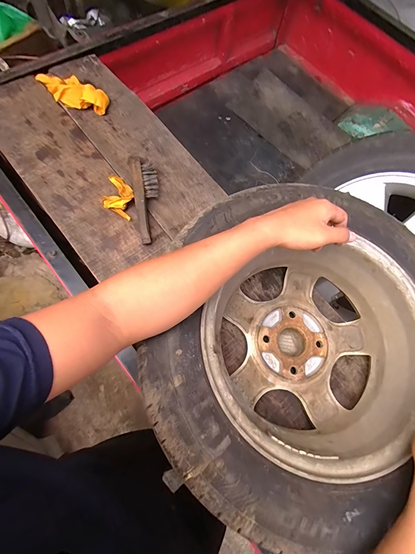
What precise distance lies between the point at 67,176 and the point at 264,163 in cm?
76.1

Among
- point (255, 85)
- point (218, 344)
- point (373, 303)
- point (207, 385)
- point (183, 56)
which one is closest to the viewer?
point (207, 385)

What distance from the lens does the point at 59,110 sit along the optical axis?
0.64 m

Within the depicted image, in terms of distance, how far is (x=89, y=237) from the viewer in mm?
552

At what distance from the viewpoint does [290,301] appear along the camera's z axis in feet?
1.73

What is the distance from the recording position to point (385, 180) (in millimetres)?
618

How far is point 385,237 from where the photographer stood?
0.45 m

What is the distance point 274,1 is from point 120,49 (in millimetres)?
741

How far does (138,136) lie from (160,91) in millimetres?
617

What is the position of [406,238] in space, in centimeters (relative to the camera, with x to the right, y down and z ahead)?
(32.8, -6.4, 45.3)

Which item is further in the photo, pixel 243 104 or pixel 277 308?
pixel 243 104

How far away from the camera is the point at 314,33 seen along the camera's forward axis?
1.26 metres

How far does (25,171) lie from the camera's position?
1.892ft

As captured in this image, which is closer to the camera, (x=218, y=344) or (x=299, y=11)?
(x=218, y=344)

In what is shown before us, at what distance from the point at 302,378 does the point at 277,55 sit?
1.43m

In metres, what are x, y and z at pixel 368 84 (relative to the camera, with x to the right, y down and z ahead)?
(0.701, -0.836, 1.195)

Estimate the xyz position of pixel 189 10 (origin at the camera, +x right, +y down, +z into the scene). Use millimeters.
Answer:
(-59, -886, 915)

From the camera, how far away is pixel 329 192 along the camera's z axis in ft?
1.55

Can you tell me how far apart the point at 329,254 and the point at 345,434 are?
28.6cm

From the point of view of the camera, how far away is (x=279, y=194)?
0.45 m

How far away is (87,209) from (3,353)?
403mm

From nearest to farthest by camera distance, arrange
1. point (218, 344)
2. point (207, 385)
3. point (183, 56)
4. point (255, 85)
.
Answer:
1. point (207, 385)
2. point (218, 344)
3. point (183, 56)
4. point (255, 85)

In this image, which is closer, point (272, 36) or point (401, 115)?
point (401, 115)
